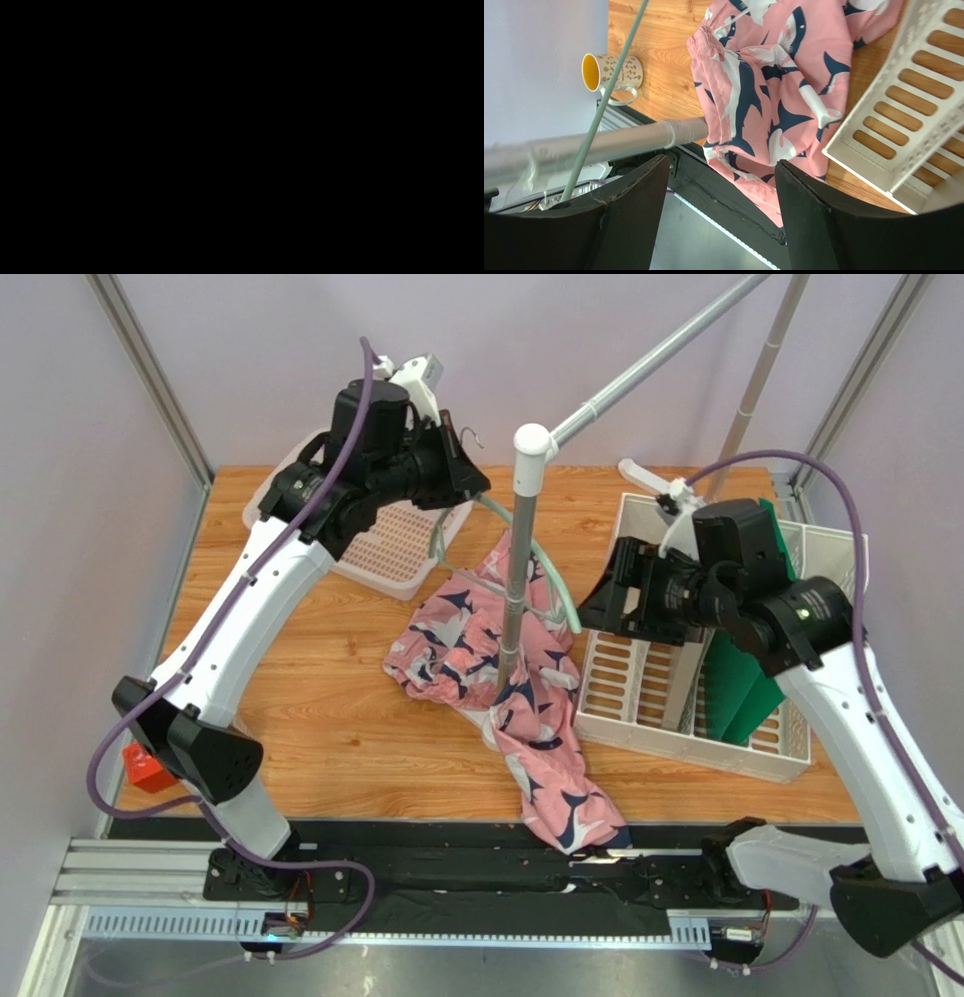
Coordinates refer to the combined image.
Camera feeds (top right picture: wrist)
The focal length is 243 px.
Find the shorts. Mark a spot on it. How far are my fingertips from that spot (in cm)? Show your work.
Where the fingertips would meet: pixel (719, 162), depth ≈ 14.9 cm
Shorts: pixel (765, 85), depth ≈ 32.3 cm
Ahead = object depth − fingertip depth = 32.3 − 14.9 = 17.4 cm
Right of the fingertips ≈ 6.1 cm
Down from the fingertips ≈ -8.3 cm
Total distance = √(ahead² + right² + down²) = √(17.4² + 6.1² + (-8.3)²) = 20.2 cm
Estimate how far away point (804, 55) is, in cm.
31.4
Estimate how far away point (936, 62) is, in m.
0.283
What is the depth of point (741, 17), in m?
0.409
